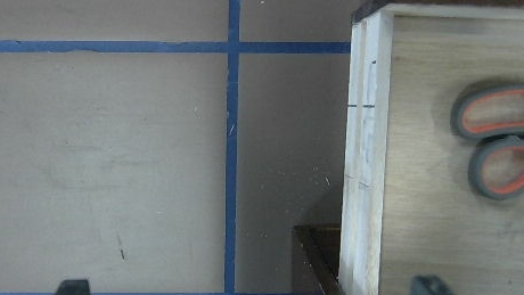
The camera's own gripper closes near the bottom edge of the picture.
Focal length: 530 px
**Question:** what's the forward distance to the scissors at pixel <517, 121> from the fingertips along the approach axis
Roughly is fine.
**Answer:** 22 centimetres

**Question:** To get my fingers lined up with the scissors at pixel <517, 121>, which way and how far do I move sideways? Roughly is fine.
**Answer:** 19 centimetres to the right

